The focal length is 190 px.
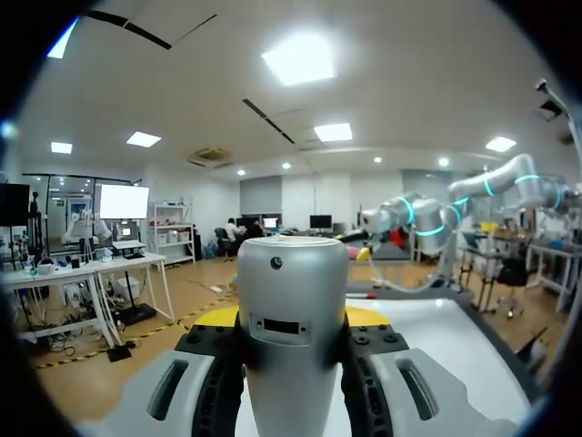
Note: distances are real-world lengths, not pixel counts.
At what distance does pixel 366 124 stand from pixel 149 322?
4.061 m

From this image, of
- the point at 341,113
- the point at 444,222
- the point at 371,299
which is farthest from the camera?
the point at 341,113

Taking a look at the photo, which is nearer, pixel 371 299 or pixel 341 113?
pixel 371 299

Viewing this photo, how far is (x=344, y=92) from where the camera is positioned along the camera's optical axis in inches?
76.30

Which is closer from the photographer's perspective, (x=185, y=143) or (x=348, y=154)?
(x=185, y=143)

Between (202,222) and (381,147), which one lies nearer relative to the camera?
(381,147)

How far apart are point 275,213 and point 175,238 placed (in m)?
2.789

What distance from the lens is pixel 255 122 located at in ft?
8.894

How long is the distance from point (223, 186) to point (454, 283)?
5988 millimetres

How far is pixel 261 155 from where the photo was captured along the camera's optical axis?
4.220m

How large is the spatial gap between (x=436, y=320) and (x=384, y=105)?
8.844 feet

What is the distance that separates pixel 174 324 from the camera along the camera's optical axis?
5.057ft

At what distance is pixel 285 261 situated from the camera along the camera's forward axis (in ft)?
0.232

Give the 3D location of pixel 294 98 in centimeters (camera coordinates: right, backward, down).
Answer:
(-1.9, -212.0, -164.6)

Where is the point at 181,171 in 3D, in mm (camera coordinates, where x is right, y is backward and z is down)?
(-3034, -4339, -1429)

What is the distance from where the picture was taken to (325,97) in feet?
6.851

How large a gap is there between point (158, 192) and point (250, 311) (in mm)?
5082

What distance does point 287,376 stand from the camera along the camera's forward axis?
0.067 meters

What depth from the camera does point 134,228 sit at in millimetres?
1581

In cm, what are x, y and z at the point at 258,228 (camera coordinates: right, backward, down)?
(-101.7, -525.1, 9.9)

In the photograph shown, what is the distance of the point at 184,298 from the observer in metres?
2.261

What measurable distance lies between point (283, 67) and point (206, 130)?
193.7 cm

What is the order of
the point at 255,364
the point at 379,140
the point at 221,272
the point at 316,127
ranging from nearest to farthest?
the point at 255,364 → the point at 316,127 → the point at 379,140 → the point at 221,272
